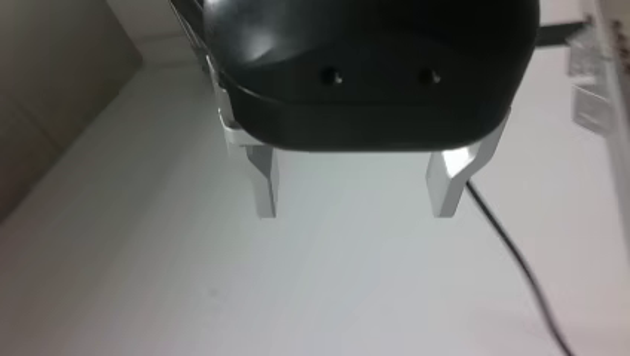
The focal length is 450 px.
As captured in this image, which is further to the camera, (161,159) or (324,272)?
(161,159)

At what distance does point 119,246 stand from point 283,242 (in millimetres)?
624

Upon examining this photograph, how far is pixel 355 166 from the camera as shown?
134.1cm

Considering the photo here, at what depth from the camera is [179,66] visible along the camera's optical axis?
2372 mm

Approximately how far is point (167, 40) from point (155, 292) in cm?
143.8

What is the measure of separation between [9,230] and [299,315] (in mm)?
1396

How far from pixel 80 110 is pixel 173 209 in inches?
38.09

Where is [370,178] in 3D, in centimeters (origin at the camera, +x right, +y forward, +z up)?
(14.4, 128.2, 3.8)

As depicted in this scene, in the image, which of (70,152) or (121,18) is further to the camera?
(121,18)

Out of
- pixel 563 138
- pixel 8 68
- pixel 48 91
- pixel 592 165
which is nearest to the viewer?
pixel 592 165

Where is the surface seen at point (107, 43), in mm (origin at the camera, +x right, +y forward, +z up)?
(-1069, 2283, 749)

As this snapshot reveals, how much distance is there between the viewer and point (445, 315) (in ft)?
3.063

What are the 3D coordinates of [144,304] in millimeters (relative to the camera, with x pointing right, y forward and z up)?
(-516, 1333, -332)

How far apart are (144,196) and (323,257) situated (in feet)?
2.848

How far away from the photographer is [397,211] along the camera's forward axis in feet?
3.829

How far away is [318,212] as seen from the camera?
1267 millimetres

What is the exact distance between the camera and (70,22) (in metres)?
2.070

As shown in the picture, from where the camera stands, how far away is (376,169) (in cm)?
129.8

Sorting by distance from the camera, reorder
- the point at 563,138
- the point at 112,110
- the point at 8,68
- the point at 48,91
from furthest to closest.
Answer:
the point at 112,110 → the point at 48,91 → the point at 8,68 → the point at 563,138

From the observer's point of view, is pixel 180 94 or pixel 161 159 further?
pixel 180 94

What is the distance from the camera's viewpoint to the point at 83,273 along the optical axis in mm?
1507

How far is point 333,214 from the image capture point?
1242mm

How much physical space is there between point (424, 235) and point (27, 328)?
1.244 m
